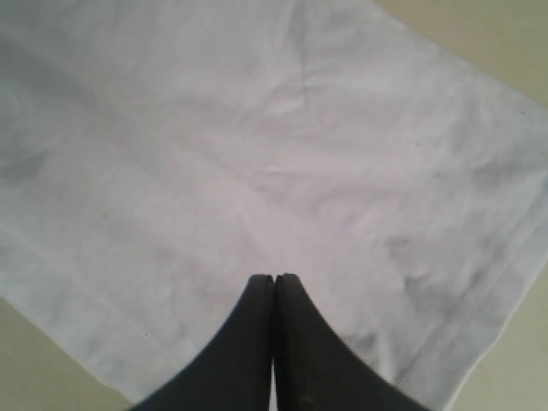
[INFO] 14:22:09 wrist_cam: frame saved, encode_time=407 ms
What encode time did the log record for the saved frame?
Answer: 407 ms
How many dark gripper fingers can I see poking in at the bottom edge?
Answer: Two fingers
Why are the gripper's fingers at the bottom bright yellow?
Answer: They aren't yellow; the gripper's fingers are black.
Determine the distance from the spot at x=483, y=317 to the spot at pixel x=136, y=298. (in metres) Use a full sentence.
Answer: The vector from the spot at x=483, y=317 to the spot at pixel x=136, y=298 has a length of 0.168 m.
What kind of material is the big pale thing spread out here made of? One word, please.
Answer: Fabric
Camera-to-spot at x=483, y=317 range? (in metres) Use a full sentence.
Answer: Judging by eye, the spot at x=483, y=317 is 0.204 m from the camera.
